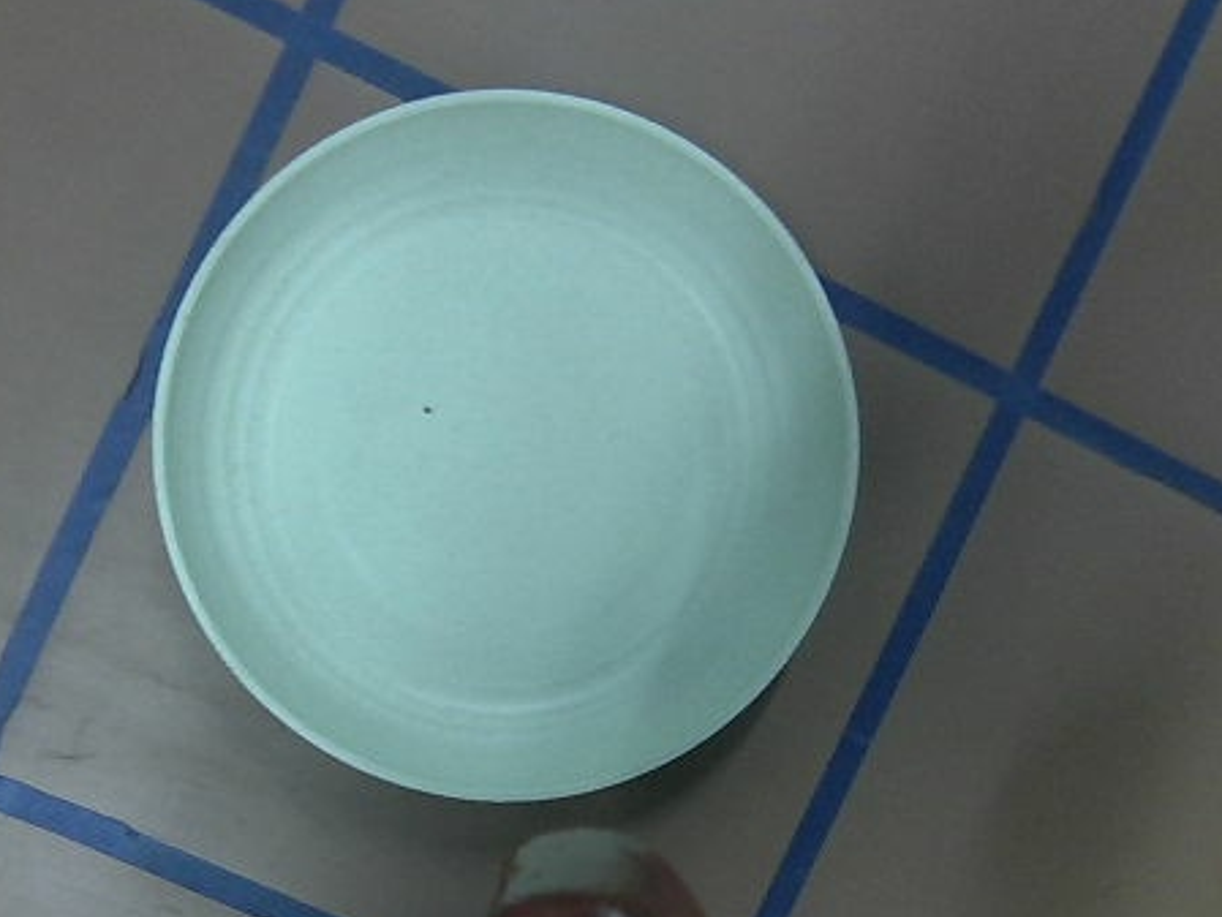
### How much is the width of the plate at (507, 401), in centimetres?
about 20.1 cm

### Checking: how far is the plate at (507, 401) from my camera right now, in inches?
about 14.9 in

